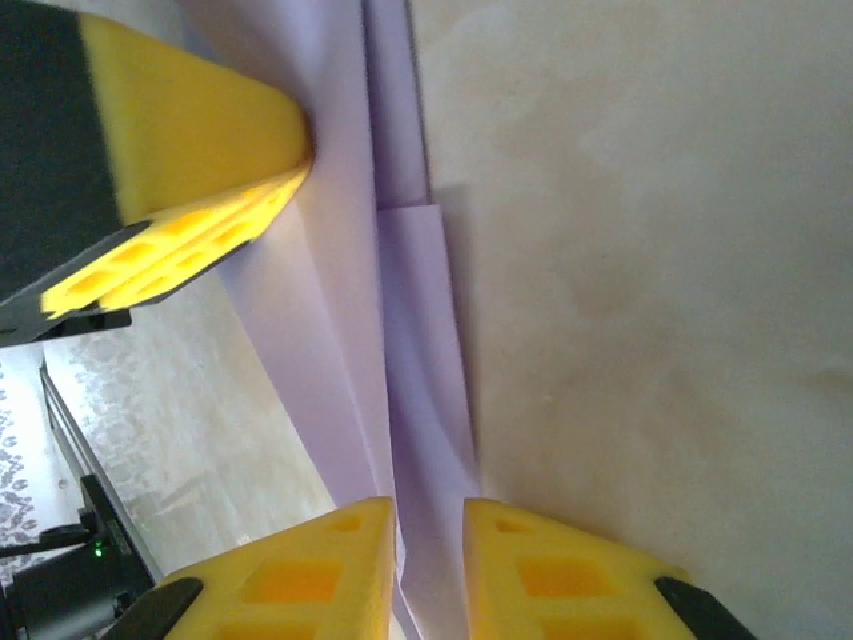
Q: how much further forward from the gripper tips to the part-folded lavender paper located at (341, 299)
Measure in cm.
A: About 4.0 cm, forward only.
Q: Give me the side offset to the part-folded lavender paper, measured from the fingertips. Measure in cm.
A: It comes to 1.9 cm to the left.
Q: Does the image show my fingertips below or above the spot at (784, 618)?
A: In the image, the fingertips are above the spot at (784, 618).
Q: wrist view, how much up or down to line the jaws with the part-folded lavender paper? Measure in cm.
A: Jog 2.6 cm up.
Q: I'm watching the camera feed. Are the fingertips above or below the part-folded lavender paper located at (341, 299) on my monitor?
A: The fingertips appear below the part-folded lavender paper located at (341, 299) in the picture.
